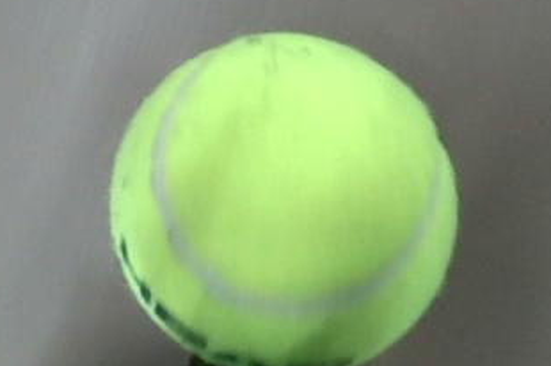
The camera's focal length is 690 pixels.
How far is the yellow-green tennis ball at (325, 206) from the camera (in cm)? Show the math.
Actual size ≈ 6.5 cm
Edges: (111, 206), (455, 206)
Size in the image = 455 - 111 = 344 px
Distance from the camera = focal length × actual size / size in the image = 690 × 6.5 / 344 = 13.0 cm
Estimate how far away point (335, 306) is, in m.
0.124
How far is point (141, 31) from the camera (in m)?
0.155
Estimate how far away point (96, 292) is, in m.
0.156
